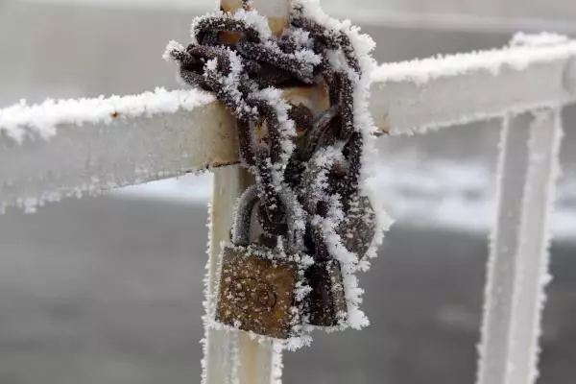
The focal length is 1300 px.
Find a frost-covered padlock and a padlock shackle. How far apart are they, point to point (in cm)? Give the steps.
Frost-covered padlock: pixel (258, 280), depth ≈ 70.0 cm
Padlock shackle: pixel (293, 222), depth ≈ 70.1 cm
Offset in the image plane ≈ 3.7 cm
Depth offset = 70.1 - 70.0 = 0.1 cm
Total distance = √(offset in the image plane² + depth offset²) = √(3.7² + 0.1²) = 3.7 cm
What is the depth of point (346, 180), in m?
0.73
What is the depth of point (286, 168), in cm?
71.4
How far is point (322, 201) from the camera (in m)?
0.71
